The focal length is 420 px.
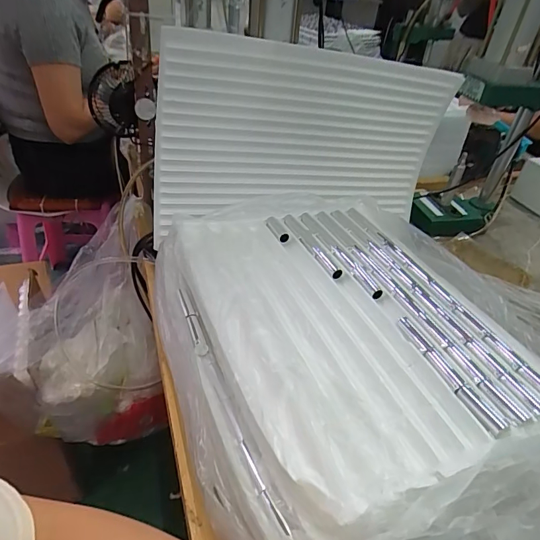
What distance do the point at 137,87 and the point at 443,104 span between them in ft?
1.718

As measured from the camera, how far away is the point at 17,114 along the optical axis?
1.146 meters

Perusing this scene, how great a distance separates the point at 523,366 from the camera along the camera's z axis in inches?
17.50

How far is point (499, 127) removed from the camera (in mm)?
1022

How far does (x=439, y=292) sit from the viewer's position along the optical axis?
541 millimetres

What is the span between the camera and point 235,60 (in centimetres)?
56.8

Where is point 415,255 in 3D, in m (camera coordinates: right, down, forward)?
(0.213, -0.021, 0.610)

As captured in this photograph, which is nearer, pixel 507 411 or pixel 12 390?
pixel 507 411

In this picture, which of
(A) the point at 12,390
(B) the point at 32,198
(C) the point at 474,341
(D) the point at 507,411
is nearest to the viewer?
(D) the point at 507,411

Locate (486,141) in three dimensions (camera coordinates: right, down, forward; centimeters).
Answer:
(54.8, -32.6, 105.4)

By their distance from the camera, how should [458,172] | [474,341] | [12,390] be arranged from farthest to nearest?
[458,172] > [12,390] > [474,341]

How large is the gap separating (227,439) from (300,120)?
49.8 cm

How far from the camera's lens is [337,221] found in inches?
25.42

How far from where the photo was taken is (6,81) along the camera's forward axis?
3.561ft

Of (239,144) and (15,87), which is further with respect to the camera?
(15,87)

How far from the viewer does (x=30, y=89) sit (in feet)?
3.526

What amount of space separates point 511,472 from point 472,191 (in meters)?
0.793

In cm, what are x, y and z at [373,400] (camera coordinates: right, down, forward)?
(9.5, 12.0, 38.0)

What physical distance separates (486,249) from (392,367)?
53.8cm

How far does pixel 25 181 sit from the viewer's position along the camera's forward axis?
4.410 feet

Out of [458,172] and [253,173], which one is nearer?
[253,173]

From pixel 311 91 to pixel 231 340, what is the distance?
0.422 meters

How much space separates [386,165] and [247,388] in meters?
0.549
